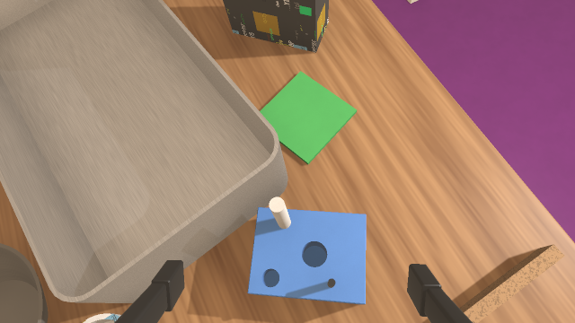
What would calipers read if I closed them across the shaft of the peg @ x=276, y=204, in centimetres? Roughly 1 centimetre
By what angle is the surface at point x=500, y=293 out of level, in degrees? Roughly 0 degrees
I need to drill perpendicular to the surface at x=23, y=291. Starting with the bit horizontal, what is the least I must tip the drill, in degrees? Roughly 90 degrees
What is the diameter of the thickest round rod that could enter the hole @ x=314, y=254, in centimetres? Roughly 2 centimetres
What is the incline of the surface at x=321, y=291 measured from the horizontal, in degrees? Roughly 0 degrees
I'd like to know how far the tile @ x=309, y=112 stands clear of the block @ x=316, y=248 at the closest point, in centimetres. Roughly 5 centimetres
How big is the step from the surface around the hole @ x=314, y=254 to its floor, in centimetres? Roughly 2 centimetres
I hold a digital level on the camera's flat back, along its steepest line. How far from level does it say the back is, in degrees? Roughly 22 degrees
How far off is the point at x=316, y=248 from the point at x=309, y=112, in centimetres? Roughly 13 centimetres
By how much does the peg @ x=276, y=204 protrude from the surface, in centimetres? Roughly 5 centimetres
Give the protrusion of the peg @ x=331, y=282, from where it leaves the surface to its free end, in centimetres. Roughly 2 centimetres
